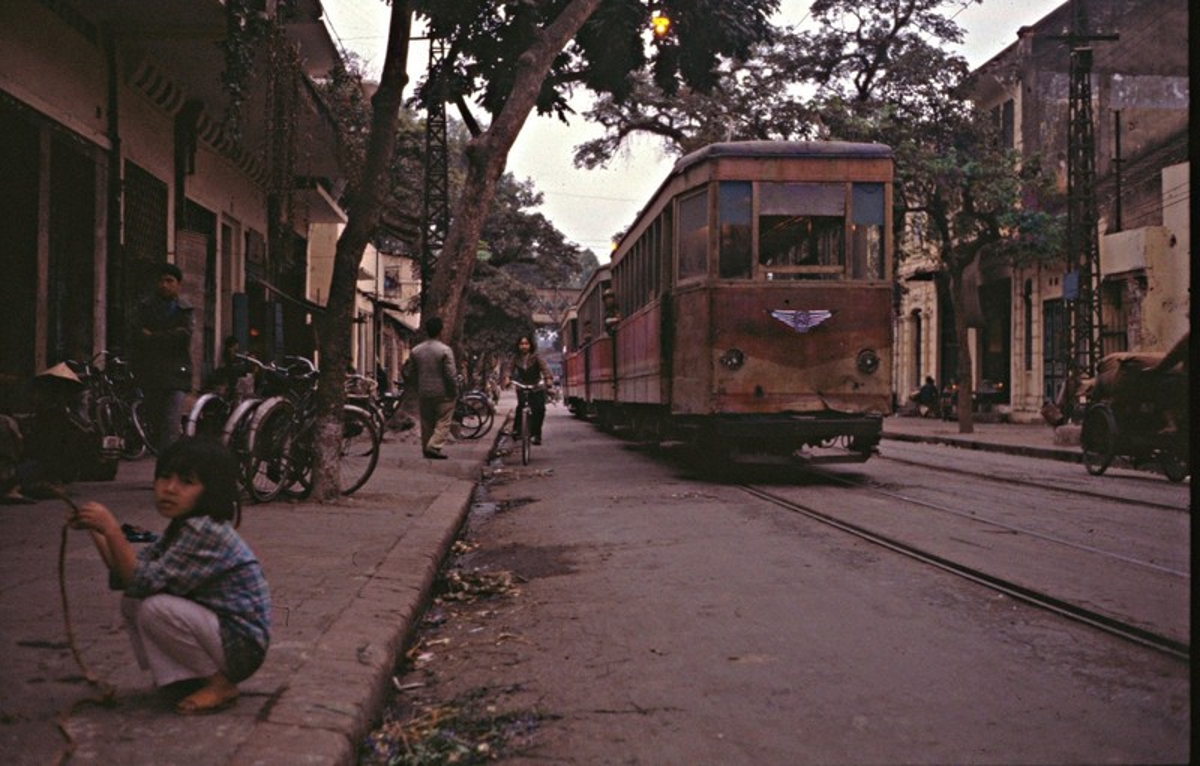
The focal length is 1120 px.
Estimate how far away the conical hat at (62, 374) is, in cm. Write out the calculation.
Endpoints: (36, 375), (82, 382)
Physical size: about 33.7 cm
Size in pixels = sqrt((82 - 36)^2 + (382 - 375)^2) = 47 px
Depth = focal length * physical size / size in pixels = 1120 * 33.7 / 47 = 803.1 cm
